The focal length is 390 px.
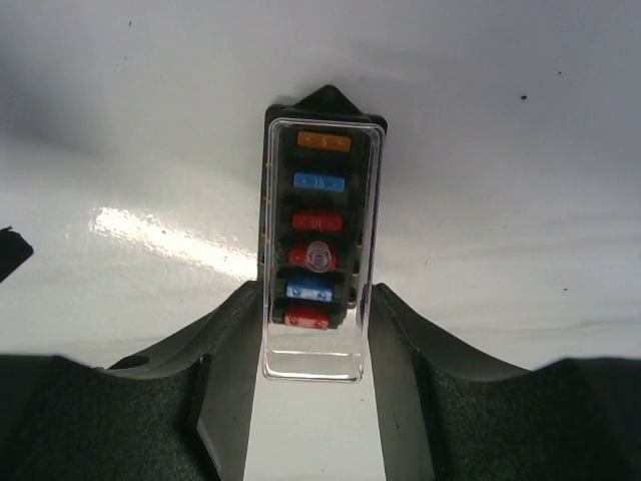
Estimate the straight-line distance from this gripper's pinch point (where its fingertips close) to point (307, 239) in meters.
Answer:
0.020

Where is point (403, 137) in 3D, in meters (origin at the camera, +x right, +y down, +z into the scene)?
(0.035, -0.047, 0.175)

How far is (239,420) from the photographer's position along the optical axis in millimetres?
103

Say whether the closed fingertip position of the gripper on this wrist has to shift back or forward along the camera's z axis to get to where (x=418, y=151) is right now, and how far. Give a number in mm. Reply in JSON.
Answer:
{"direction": "forward", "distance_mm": 28}

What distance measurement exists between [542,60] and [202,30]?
14.1cm

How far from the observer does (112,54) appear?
0.537 ft

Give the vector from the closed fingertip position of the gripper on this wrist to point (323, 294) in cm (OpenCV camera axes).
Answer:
(0.5, 0.2, 0.8)

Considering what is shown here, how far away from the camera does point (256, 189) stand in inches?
7.29

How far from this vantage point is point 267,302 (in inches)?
6.35

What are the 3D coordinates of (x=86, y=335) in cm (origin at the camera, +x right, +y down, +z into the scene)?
(-13.4, 5.2, 22.1)

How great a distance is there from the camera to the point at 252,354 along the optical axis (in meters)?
0.122

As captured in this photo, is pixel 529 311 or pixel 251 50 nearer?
pixel 251 50

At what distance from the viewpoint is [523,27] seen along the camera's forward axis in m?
0.157

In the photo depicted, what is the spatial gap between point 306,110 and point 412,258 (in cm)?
8.8

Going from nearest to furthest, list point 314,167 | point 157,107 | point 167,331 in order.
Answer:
point 314,167, point 157,107, point 167,331

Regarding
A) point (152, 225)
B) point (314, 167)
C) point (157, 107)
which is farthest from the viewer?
point (152, 225)

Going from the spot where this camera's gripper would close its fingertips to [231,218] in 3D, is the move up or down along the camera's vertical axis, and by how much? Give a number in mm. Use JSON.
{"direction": "up", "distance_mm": 30}

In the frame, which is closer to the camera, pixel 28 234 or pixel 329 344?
pixel 329 344

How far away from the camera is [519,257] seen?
0.197 metres

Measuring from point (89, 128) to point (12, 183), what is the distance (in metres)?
0.051

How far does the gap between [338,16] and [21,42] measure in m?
0.132

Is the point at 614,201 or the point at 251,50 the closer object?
the point at 251,50

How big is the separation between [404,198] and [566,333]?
0.122 meters

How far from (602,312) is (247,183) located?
198 mm

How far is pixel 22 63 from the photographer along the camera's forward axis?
0.166 meters

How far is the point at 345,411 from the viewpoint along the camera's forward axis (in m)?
0.239

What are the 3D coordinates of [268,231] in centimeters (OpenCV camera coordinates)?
(-2.1, -0.4, 15.4)
